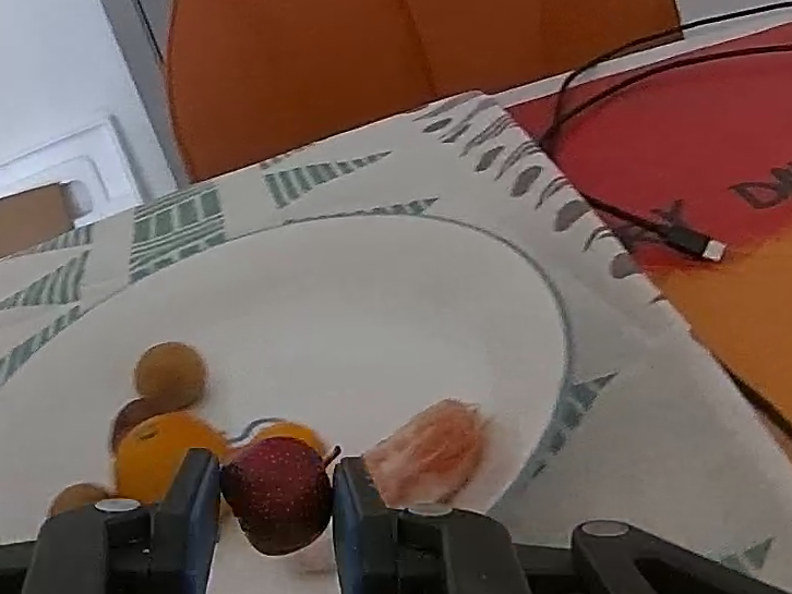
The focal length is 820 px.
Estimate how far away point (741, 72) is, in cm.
41.8
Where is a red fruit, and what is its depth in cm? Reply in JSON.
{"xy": [273, 484], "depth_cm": 12.8}
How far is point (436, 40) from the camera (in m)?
0.745
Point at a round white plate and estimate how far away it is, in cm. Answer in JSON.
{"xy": [340, 327], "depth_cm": 29.8}
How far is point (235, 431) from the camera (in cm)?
28.2
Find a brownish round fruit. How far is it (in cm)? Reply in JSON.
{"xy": [170, 372], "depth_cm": 29.5}
